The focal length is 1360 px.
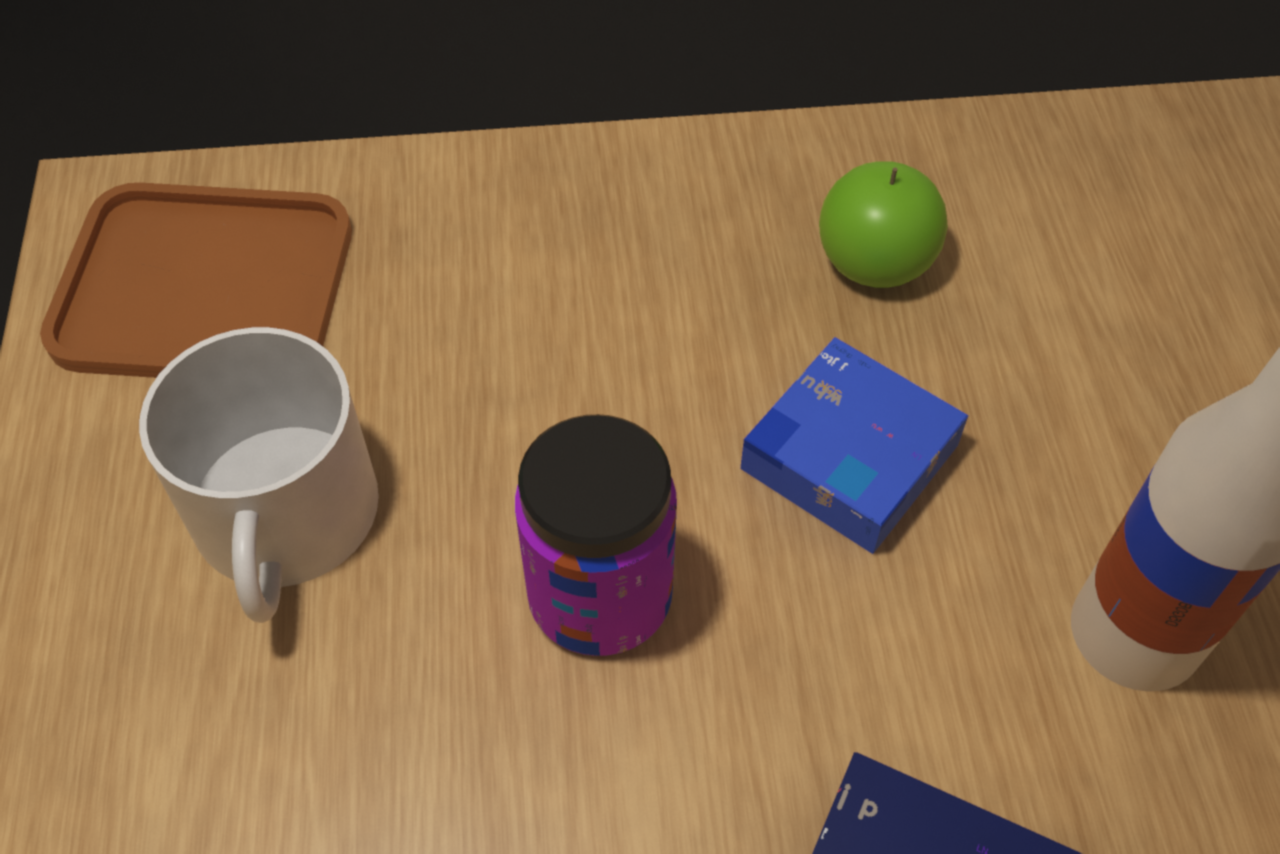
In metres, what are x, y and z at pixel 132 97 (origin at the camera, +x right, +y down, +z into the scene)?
(-0.771, -0.501, 2.067)

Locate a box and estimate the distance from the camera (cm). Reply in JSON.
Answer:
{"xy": [852, 443], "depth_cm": 64.9}

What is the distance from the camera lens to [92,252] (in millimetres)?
748

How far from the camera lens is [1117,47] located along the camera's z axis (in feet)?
7.013

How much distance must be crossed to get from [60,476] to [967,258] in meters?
0.488

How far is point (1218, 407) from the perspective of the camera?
49.8 centimetres

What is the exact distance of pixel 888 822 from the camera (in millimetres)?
552

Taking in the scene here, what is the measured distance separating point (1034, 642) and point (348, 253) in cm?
41.4

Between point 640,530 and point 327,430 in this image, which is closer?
point 640,530

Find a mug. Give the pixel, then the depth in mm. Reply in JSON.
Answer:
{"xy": [256, 439], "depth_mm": 679}

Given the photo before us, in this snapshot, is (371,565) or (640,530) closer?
(640,530)

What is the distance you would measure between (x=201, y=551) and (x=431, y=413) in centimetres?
13.1

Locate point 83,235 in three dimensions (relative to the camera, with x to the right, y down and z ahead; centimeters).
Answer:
(-30.5, -10.5, 74.5)

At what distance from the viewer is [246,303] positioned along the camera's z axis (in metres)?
0.729

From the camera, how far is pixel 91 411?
69.3cm

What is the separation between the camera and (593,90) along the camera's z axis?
2079 millimetres

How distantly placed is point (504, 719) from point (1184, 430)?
307 mm

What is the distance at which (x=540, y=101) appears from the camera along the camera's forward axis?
206.5cm

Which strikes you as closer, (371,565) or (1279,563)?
(1279,563)
